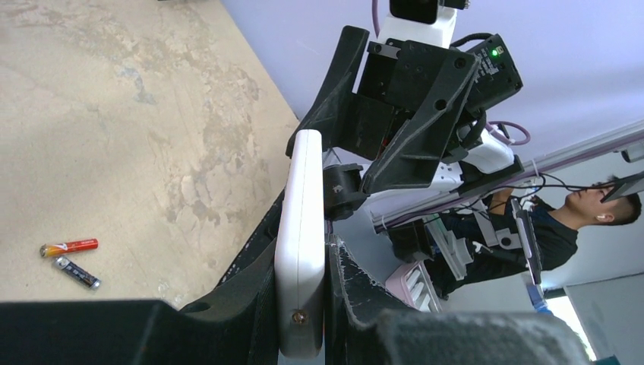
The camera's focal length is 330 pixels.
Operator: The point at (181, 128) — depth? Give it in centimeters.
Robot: Its depth is about 47.4 cm.
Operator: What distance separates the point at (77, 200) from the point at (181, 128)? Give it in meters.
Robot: ~0.182 m
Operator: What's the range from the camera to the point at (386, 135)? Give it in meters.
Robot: Roughly 0.273 m.
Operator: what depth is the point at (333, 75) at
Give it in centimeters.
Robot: 24.9 cm, roughly.
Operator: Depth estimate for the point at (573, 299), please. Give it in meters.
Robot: It's roughly 2.850 m from the lens.
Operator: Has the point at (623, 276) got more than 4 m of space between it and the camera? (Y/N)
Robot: N
